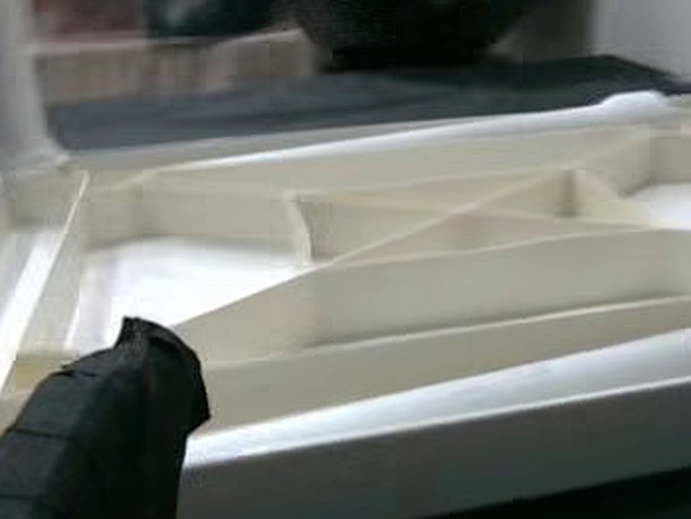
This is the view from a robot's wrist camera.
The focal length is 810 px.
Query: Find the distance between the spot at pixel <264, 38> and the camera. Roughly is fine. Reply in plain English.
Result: Measured from the camera, the spot at pixel <264, 38> is 50 inches away.
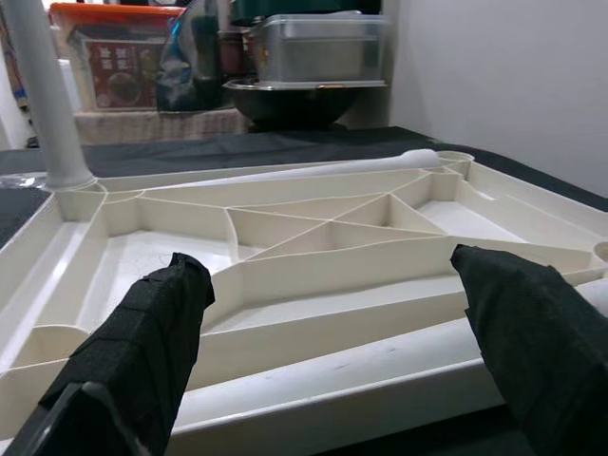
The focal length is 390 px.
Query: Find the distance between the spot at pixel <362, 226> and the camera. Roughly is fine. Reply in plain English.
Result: Measured from the camera, the spot at pixel <362, 226> is 12 inches away.
